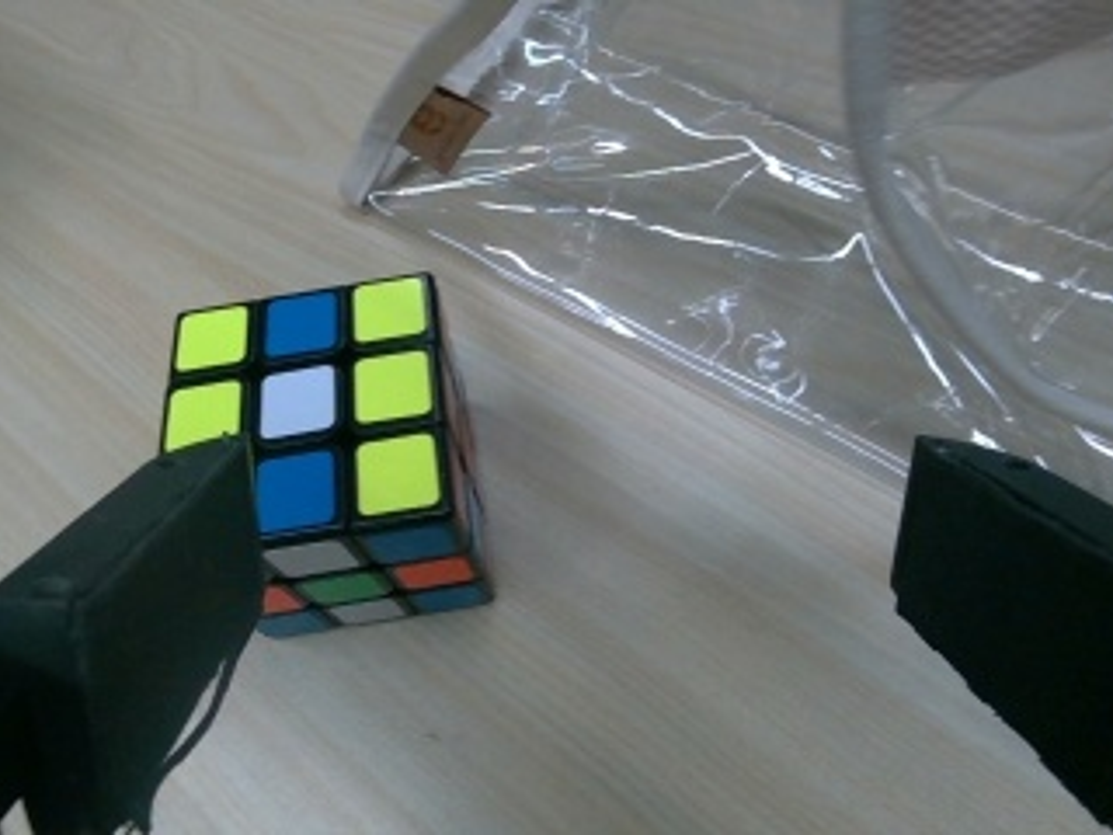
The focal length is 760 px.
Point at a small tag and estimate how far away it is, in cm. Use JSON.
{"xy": [443, 123], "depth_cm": 22.2}
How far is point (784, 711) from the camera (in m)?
0.161
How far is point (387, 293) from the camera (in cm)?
15.5
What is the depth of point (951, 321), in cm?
20.4
